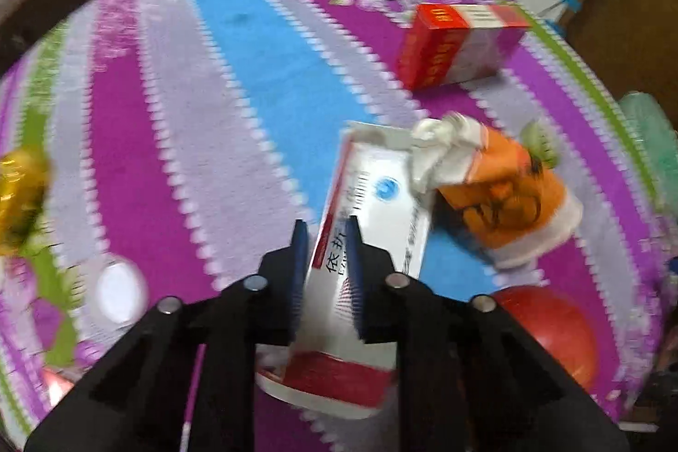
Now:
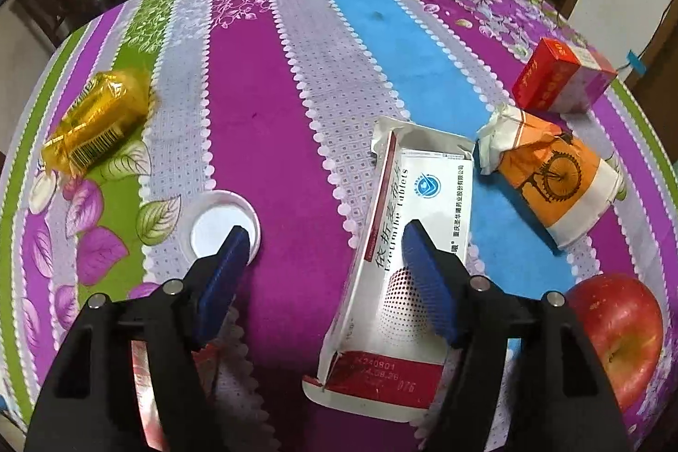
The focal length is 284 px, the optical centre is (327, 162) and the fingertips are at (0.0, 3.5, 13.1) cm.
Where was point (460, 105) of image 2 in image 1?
[324, 102]
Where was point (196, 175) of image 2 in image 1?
[91, 238]
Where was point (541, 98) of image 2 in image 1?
[427, 75]
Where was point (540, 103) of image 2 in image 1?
[428, 79]
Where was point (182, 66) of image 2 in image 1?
[71, 124]
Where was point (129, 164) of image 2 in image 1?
[44, 236]
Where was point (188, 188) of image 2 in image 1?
[88, 252]
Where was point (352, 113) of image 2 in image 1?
[203, 146]
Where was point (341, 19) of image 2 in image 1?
[204, 33]
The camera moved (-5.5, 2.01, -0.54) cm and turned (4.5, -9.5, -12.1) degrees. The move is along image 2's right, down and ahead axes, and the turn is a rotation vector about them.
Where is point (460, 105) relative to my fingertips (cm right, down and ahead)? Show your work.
Match in image 1: (324, 102)
Lens distortion: too large to triangulate
Estimated depth ~ 16.6 cm
Right of the camera ~ 8.7 cm
Down from the camera ~ -3.7 cm
From the fingertips = (right, down, depth) - fingertips = (8.7, -3.7, 16.6) - (0.0, 3.5, 13.1) = (8.7, -7.2, 3.5) cm
Between the fingers? no
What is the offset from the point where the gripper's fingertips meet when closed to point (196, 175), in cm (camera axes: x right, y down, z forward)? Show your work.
Match in image 1: (91, 238)
Lens distortion: too large to triangulate
Estimated depth ~ 14.6 cm
Right of the camera ~ -7.3 cm
Down from the camera ~ 0.7 cm
From the fingertips = (right, down, depth) - fingertips = (-7.3, 0.7, 14.6) - (0.0, 3.5, 13.1) = (-7.3, -2.8, 1.5) cm
Between the fingers? no
